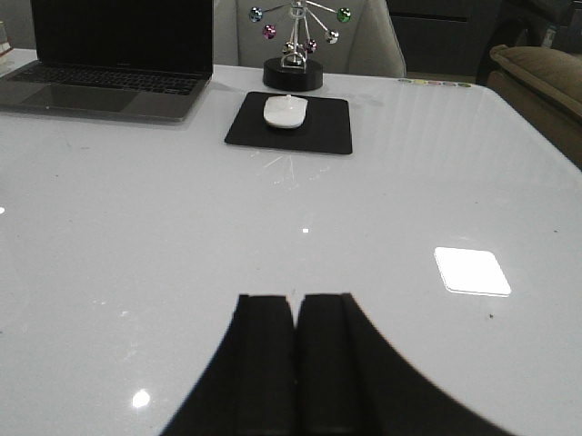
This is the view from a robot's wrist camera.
Prompt: Checking: how far is pixel (497, 168) from my camera right now?
Response: 55.4 cm

Prompt: Need depth of pixel (348, 203) from the camera.
Response: 46.3 cm

Prompt: From this vantage point, how far off is pixel (210, 261)?
Response: 37.2 cm

Prompt: Check whether the distance from the camera to pixel (89, 337) is below 60 cm. Return a boolean.
Response: true

Prompt: For pixel (292, 212) and pixel (322, 318), how much farther from the camera is the first?
Response: 33.7 cm

Prompt: What's the straight distance from pixel (210, 261) over to pixel (322, 318)?
Response: 27.8 cm

Prompt: What's the range from the camera to pixel (242, 379)?
Response: 8.3 cm

Prompt: Not the pixel distance, the real one: how far is pixel (497, 168) from pixel (242, 379)?
Response: 54.6 cm

